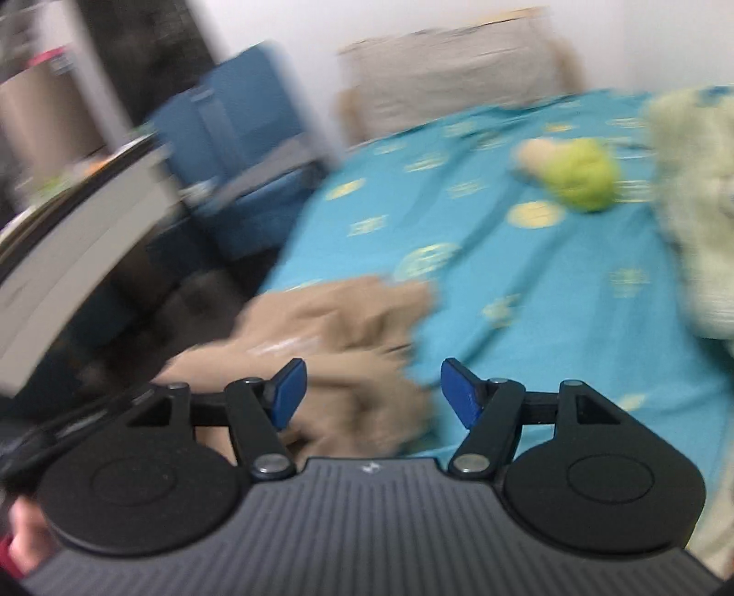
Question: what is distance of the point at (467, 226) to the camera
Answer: Estimated at 47.2 centimetres.

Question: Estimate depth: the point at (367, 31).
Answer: Estimated at 101.3 centimetres.

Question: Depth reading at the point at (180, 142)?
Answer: Roughly 136.3 centimetres from the viewpoint.

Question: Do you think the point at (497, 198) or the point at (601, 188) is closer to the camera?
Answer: Should be the point at (601, 188).

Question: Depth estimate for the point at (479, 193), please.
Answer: Roughly 53.3 centimetres from the viewpoint.

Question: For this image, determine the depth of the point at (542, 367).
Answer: About 28.0 centimetres.

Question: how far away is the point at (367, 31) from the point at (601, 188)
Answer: Roughly 105.7 centimetres in a straight line.

